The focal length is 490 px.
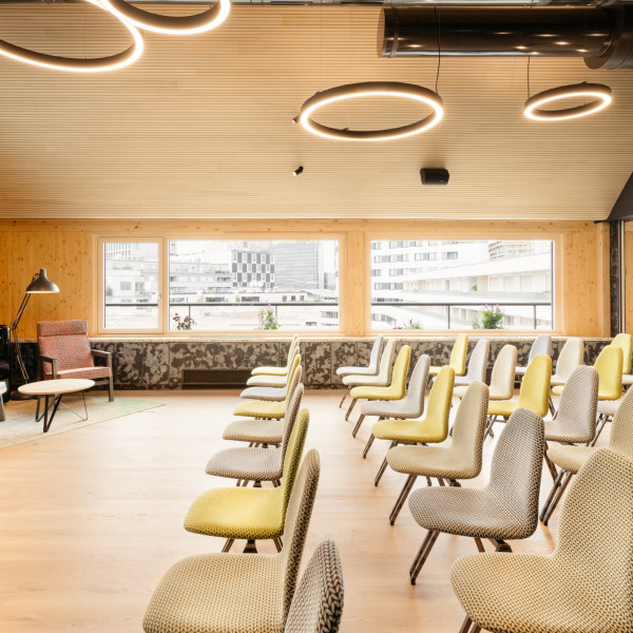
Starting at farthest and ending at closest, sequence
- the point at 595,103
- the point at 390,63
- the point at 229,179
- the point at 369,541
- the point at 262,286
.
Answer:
the point at 262,286 → the point at 229,179 → the point at 390,63 → the point at 595,103 → the point at 369,541

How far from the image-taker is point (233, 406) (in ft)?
21.3

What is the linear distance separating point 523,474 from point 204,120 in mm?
5319

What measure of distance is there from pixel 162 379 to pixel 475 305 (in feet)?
17.0

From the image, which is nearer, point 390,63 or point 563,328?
point 390,63

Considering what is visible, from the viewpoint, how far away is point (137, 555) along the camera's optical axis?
8.87 feet

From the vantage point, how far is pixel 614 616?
4.82ft

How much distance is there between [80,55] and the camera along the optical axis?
200 inches

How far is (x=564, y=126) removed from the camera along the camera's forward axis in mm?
6113

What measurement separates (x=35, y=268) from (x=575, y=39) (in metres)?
7.60

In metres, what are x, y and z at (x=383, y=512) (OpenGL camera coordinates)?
(0.45, -1.31, -3.26)

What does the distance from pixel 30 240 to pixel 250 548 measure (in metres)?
7.16

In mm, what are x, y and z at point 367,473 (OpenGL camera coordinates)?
(420, -1285, -4012)

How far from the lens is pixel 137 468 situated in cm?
410

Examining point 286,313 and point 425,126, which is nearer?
point 425,126

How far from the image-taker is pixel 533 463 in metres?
2.01

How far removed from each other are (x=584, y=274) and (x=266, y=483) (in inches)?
260

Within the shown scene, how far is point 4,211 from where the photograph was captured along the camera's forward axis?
7324mm

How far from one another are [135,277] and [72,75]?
3358 mm

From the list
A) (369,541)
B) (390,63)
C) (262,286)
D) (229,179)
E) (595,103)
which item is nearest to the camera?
(369,541)

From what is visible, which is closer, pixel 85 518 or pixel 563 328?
pixel 85 518

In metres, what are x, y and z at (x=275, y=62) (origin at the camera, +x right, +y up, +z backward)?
(-0.43, 2.68, -5.16)

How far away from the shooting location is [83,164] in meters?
6.50
